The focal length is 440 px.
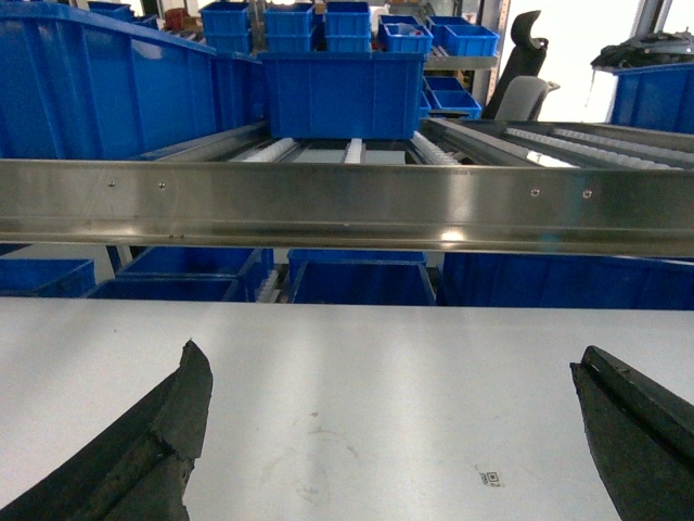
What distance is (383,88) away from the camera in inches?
35.82

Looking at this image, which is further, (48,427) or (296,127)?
(296,127)

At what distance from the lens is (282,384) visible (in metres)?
0.441

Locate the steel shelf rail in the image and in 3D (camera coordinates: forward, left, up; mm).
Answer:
[347, 207], at (497, 11, 70)

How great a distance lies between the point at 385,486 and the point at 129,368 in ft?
0.968

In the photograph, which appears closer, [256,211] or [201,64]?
[256,211]

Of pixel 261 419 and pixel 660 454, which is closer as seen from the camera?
pixel 660 454

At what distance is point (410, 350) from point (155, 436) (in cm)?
42.4

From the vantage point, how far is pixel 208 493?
0.338 metres

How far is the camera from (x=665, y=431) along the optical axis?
7.6 centimetres

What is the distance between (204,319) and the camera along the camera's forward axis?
0.536m

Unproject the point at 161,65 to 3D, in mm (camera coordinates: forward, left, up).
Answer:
(645, 290, 302)

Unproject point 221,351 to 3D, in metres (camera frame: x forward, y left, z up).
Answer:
(0.485, 0.150, -0.091)

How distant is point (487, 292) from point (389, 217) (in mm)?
444

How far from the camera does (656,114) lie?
1.102 meters

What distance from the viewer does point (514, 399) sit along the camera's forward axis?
42.8cm

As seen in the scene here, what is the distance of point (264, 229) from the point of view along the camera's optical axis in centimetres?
50.8

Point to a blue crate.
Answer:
[342, 93]

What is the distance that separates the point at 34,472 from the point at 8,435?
2.32 inches
